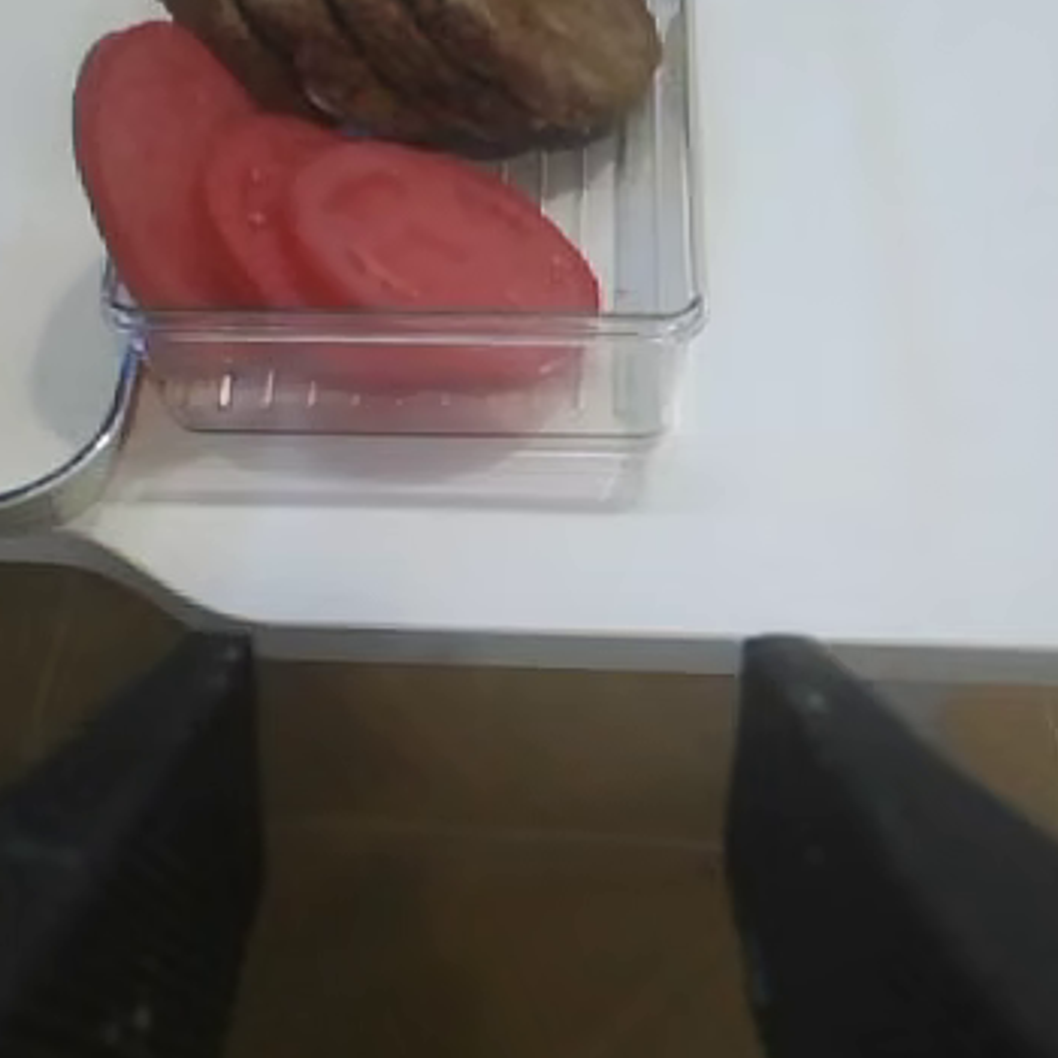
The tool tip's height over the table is 18 cm.
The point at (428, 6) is 6 cm above the table.
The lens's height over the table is 29 cm.
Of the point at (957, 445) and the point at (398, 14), the point at (398, 14) is higher.
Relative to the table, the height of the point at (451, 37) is 5 cm.
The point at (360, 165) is 4 cm above the table.
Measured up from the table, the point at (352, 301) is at 5 cm.
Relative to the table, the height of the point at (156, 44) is 7 cm.
